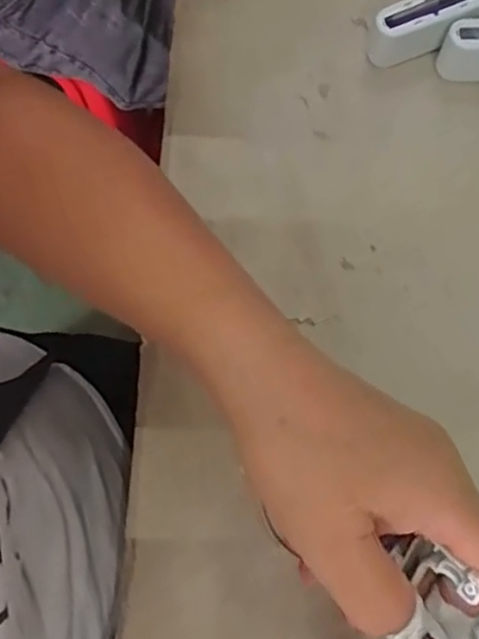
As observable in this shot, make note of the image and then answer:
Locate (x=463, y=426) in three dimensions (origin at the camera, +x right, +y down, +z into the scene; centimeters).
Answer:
(12.6, 5.8, 37.1)

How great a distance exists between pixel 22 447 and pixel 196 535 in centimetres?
11.2

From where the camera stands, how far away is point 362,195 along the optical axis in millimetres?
391

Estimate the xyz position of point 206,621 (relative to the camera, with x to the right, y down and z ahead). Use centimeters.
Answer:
(-1.5, 14.8, 36.0)

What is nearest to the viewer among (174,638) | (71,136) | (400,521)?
(400,521)

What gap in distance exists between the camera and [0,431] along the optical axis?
1.268 feet

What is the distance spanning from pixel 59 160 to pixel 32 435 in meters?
0.20

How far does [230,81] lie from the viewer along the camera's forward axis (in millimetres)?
405

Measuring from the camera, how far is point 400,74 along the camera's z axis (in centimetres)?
40.8

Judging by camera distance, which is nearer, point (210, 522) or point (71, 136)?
point (71, 136)

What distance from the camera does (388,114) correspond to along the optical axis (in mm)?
402

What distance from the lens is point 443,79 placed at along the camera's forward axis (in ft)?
1.34

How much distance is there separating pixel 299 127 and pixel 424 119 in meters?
0.08

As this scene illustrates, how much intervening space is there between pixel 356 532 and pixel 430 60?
0.32 meters

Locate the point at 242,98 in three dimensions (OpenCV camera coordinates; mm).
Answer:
(2, -144, 403)

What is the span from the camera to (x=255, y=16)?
0.41m

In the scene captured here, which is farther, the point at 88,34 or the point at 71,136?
the point at 88,34

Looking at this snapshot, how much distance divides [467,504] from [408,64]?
0.29 meters

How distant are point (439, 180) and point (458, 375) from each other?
12.0 centimetres

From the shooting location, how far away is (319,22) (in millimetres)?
412

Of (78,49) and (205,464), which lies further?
(78,49)

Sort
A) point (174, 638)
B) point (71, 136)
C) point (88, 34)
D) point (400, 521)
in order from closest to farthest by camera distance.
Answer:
point (400, 521) < point (71, 136) < point (174, 638) < point (88, 34)

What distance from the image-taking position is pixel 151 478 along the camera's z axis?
369 mm
